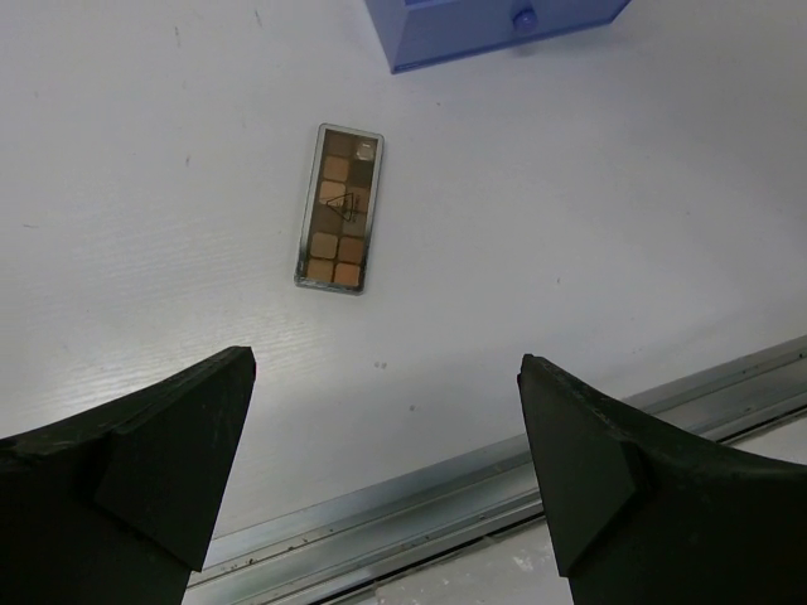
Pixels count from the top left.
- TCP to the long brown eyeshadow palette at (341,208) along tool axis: 0.22m
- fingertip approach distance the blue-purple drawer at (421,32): 0.31m
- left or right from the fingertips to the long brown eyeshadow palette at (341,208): left
